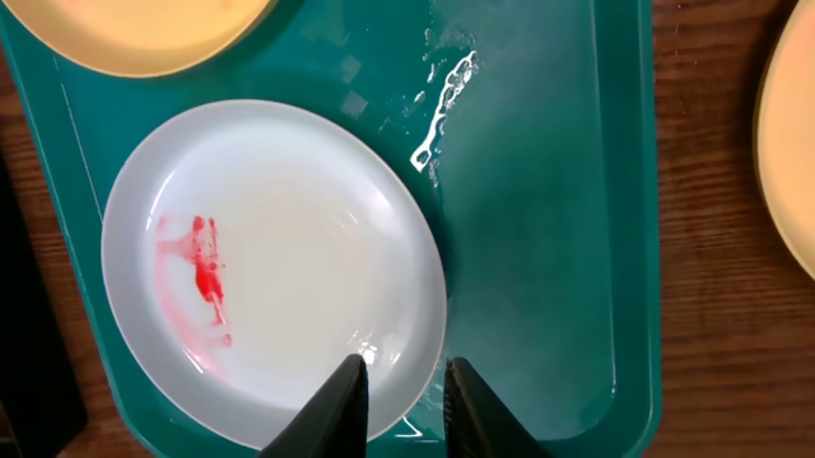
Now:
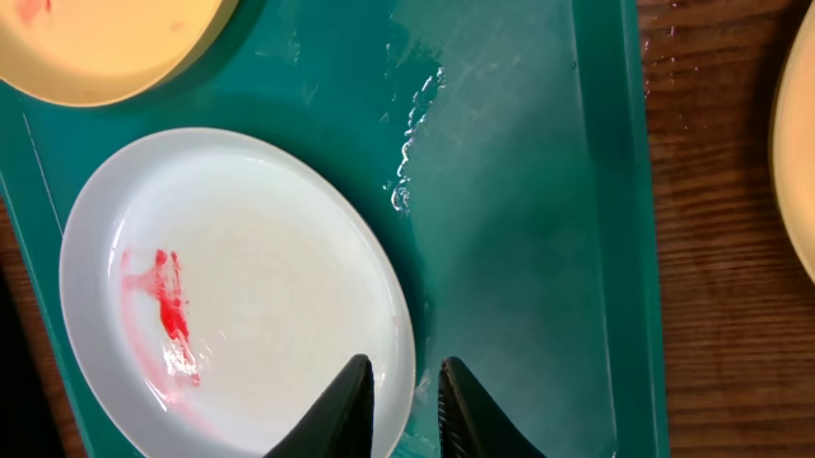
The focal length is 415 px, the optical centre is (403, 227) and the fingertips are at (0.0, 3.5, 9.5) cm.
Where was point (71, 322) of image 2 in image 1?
[112, 288]
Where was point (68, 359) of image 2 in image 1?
[104, 323]
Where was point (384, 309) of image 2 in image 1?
[415, 269]
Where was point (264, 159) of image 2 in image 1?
[307, 130]
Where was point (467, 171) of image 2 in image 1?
[494, 145]
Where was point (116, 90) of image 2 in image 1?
[166, 63]
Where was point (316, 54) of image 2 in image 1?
[360, 36]
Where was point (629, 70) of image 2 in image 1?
[642, 59]
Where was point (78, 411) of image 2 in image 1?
[112, 371]
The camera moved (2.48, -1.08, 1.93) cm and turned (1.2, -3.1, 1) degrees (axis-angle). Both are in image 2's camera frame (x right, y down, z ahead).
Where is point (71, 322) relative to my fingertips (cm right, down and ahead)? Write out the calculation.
Match in image 1: (112, 288)
Lens distortion: small
With the camera's turn undone = (112, 288) rotated by (-1.2, 3.1, -1) degrees = (145, 299)
Shift in x = 145 - 71 = 74 px
Pixels from centre = 145 - 403 = -258 px
Depth = (focal length * move right - pixels from centre * move ahead) / shift = (415 * 2.48 - (-258) * 1.93) / 74 = (1029.2 - (-497.94)) / 74 = 1527.14 / 74 = 20.6 cm
Right of the camera: about -16.7 cm
Down from the camera: about 4.8 cm
Offset = (right, down, depth) - fingertips = (-16.7, 4.8, 20.6) - (0.0, 3.5, 9.5) = (-16.7, 1.3, 11.1) cm
If I closed now, would that point be between the fingertips? no
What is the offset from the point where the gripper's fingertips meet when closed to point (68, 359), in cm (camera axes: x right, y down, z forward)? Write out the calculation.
Match in image 1: (104, 323)
Lens distortion: small
With the camera's turn undone = (104, 323) rotated by (-1.2, 3.1, -1) degrees = (137, 333)
Shift in x = 137 - 68 = 69 px
Pixels from centre = 137 - 403 = -266 px
Depth = (focal length * move right - pixels from centre * move ahead) / shift = (415 * 2.48 - (-266) * 1.93) / 69 = (1029.2 - (-513.38)) / 69 = 1542.58 / 69 = 22.4 cm
Right of the camera: about -18.4 cm
Down from the camera: about 7.2 cm
Offset = (right, down, depth) - fingertips = (-18.4, 7.2, 22.4) - (0.0, 3.5, 9.5) = (-18.4, 3.7, 12.9) cm
If I closed now, would that point be between the fingertips? no
